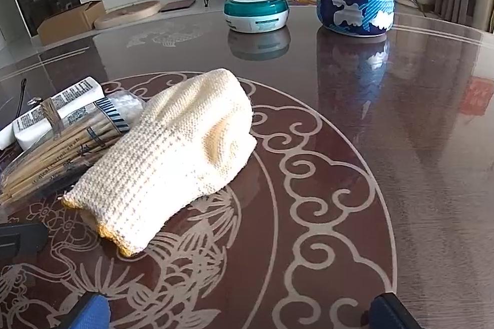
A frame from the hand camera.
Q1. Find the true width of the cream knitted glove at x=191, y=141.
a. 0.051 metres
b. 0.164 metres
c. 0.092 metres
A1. a

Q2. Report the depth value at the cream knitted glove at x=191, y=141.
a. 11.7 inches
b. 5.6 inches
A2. b

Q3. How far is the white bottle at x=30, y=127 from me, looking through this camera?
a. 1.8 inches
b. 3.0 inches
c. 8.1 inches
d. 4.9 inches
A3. c

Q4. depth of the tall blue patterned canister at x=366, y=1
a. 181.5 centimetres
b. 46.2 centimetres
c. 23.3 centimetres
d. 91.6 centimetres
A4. c

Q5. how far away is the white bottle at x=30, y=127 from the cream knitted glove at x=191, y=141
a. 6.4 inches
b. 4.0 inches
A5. a

